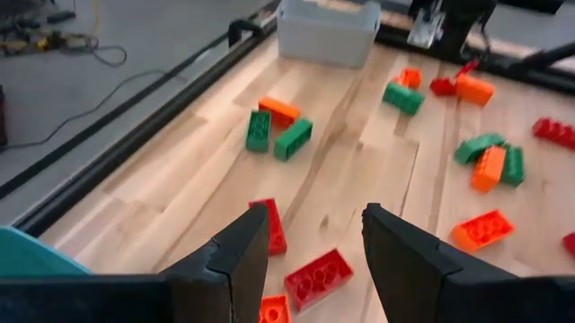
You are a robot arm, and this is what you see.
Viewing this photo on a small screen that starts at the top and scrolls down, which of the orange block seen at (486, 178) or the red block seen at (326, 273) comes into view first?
the orange block

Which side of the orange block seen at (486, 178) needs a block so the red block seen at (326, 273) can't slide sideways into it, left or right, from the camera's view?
left

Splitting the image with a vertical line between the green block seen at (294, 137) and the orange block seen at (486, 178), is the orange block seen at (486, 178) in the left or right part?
right

